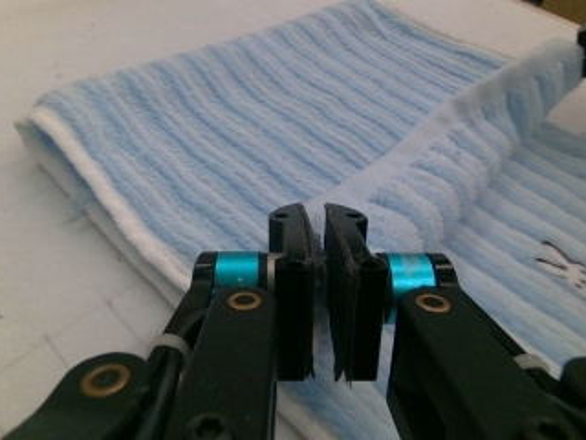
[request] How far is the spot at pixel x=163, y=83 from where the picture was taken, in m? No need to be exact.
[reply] 0.21
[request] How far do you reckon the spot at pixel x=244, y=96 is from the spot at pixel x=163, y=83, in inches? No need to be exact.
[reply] 2
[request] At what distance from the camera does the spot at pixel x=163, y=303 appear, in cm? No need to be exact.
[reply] 13
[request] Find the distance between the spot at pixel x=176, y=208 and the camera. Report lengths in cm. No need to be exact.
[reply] 16
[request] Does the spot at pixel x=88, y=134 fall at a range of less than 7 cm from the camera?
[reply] No.
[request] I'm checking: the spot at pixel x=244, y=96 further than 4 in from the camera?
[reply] Yes.
